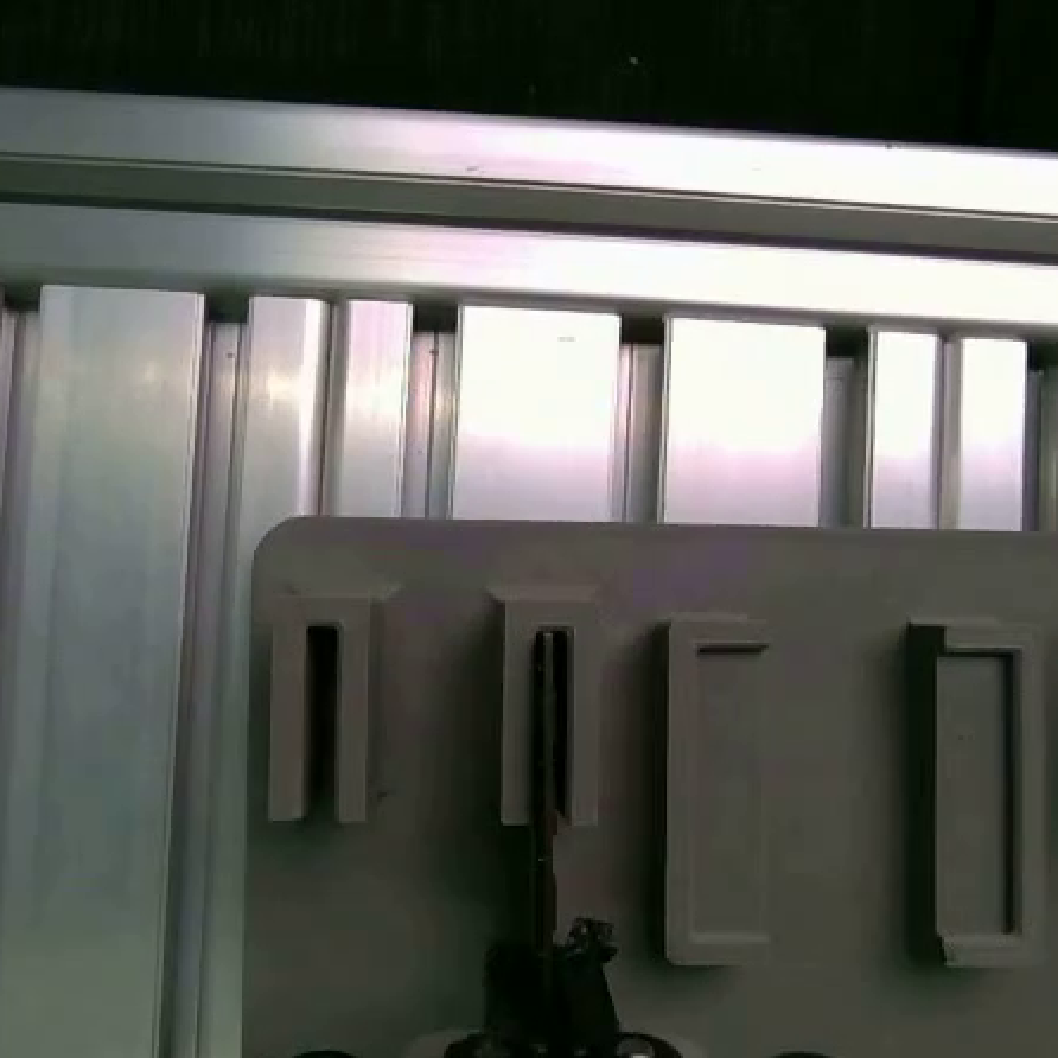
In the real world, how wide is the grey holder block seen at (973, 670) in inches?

0.8 inches

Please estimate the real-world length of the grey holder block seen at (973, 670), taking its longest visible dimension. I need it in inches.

2.3 inches

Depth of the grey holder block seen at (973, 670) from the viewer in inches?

6.5 inches

